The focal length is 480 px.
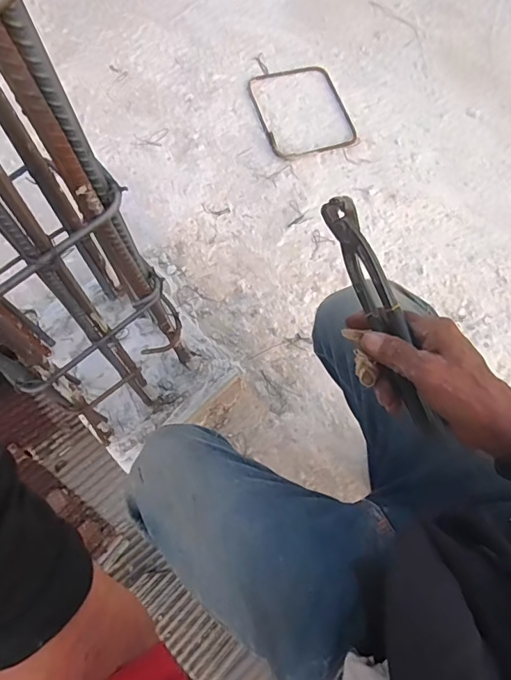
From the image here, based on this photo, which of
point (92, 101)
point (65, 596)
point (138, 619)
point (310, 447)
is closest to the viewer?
point (65, 596)

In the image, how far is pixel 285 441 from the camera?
0.80 meters

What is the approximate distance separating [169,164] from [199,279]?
0.27 m

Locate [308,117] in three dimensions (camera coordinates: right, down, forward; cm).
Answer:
(11.2, -47.6, 101.8)

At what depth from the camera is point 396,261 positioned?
2.964 ft

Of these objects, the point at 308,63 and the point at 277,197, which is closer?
the point at 277,197

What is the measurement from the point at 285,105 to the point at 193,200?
306 mm

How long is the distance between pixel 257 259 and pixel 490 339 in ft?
1.47

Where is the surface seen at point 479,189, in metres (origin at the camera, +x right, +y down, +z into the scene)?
(0.456, -0.307, 0.972)

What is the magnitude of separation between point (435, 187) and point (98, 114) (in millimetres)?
720

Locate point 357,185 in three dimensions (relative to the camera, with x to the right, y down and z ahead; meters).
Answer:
(0.205, -0.310, 0.959)

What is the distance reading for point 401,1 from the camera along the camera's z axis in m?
1.16

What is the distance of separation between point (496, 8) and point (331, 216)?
43.88 inches

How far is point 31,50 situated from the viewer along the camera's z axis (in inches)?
8.73

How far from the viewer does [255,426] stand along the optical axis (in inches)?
31.79

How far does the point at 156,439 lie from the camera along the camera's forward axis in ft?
1.85

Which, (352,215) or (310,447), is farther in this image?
(310,447)

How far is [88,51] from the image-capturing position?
1.07 m

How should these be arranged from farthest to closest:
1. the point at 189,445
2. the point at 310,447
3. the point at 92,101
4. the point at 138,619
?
1. the point at 92,101
2. the point at 310,447
3. the point at 189,445
4. the point at 138,619

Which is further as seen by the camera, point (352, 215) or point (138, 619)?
point (352, 215)

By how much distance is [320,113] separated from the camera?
3.343ft

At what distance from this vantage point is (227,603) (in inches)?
19.33

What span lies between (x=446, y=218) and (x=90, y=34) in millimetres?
895
